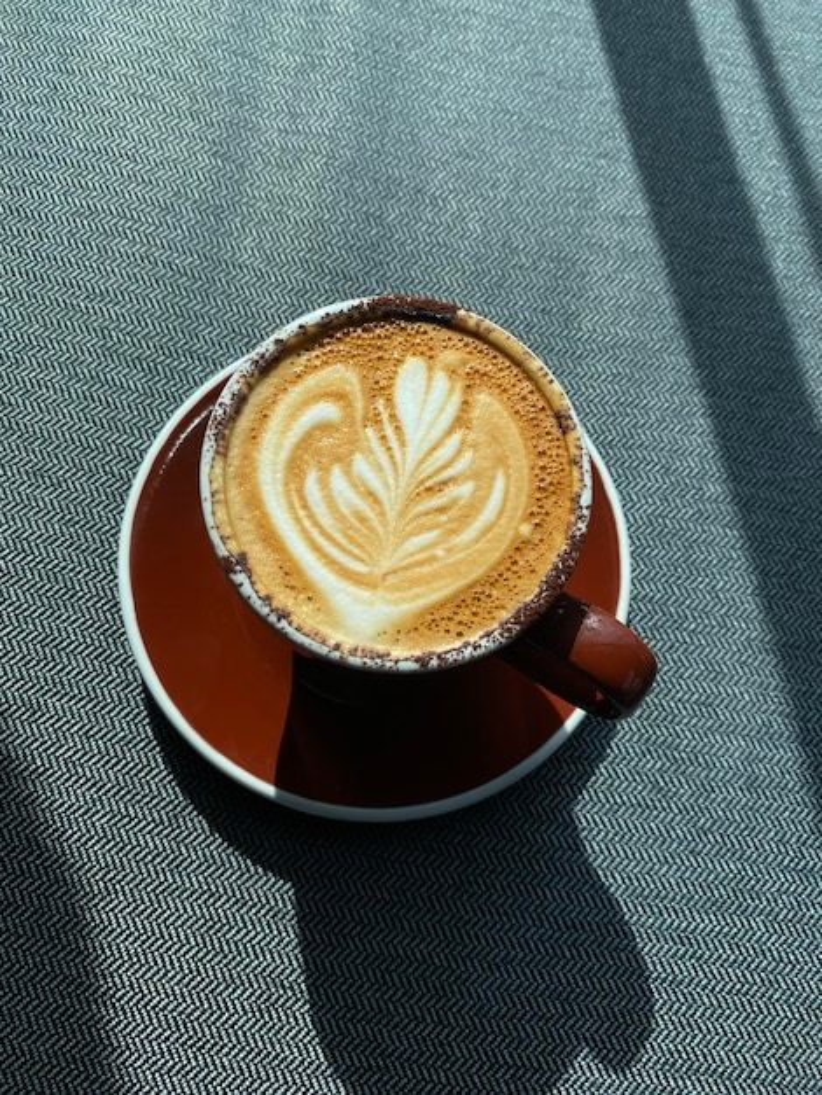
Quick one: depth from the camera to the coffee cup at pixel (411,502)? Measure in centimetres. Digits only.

43.2

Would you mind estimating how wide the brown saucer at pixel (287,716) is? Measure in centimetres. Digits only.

13.1

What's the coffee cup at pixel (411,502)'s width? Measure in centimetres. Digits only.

9.5

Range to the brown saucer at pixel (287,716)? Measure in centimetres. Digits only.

46.9

